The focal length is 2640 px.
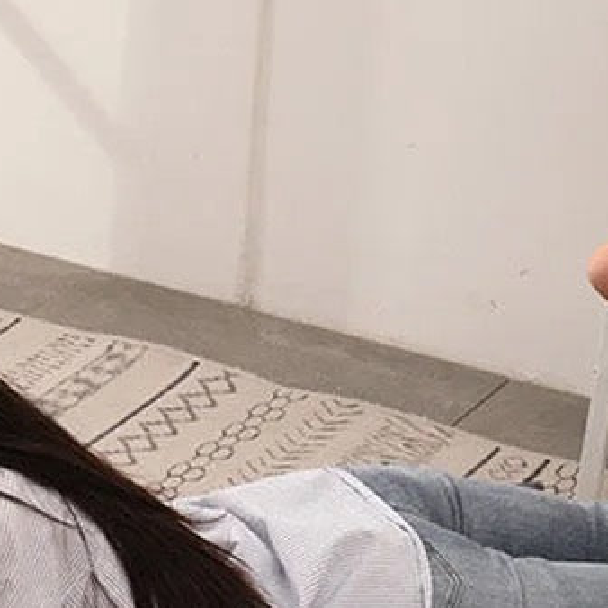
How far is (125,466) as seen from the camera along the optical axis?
3.15 metres

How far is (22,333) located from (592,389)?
0.79 meters

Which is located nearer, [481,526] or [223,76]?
[481,526]

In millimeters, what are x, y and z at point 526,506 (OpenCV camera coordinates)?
(228, 208, 2716)

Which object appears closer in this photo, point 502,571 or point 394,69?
point 502,571

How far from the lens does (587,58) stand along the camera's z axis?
324 cm

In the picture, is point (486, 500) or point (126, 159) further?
point (126, 159)

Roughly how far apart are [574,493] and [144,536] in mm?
944

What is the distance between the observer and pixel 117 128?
357 centimetres

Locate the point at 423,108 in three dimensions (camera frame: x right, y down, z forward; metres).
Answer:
(0.15, -0.25, 3.37)

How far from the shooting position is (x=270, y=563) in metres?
2.49

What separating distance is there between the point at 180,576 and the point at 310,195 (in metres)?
1.20

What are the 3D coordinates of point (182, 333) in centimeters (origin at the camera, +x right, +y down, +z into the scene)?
(-16, 4, 350)

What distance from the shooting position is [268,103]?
3.46 metres

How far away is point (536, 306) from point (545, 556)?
2.36 feet

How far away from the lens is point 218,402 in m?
3.31

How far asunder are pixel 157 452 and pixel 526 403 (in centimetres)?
51

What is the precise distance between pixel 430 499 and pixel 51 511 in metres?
0.49

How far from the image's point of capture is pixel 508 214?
133 inches

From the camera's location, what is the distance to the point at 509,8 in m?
3.27

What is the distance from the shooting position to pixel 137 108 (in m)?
3.55
